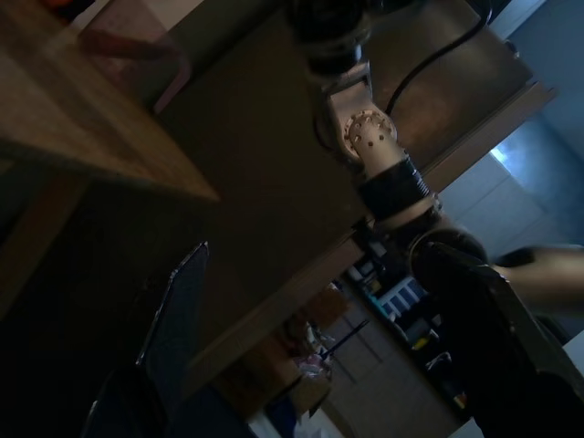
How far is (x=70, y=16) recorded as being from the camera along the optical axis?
49.9cm

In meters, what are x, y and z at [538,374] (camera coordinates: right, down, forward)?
(0.042, 0.027, 0.064)

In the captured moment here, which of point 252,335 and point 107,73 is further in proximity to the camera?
point 252,335

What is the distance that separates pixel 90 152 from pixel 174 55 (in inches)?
13.46

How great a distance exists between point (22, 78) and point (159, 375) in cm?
27.8

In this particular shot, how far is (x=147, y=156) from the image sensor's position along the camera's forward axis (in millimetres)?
388

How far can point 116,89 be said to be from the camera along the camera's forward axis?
51.0 centimetres

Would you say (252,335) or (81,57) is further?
(252,335)

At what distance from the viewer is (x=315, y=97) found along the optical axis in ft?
1.152

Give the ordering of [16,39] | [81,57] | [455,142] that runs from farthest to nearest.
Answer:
[455,142], [81,57], [16,39]

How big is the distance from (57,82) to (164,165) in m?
0.137

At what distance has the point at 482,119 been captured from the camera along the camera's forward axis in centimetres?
74.0

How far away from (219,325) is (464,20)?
0.792m

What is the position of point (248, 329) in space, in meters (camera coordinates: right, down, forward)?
(-0.099, 0.233, 0.755)

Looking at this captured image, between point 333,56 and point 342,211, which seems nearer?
point 333,56

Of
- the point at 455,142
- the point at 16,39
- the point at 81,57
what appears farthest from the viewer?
the point at 455,142

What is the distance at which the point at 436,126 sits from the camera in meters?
0.740

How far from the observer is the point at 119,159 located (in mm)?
309

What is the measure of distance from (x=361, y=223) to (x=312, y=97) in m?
0.446

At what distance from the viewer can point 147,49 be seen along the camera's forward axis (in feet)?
1.683

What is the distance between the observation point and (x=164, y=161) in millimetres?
443

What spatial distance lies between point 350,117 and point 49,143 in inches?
9.47

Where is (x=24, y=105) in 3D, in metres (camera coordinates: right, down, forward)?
(-0.169, -0.068, 0.228)
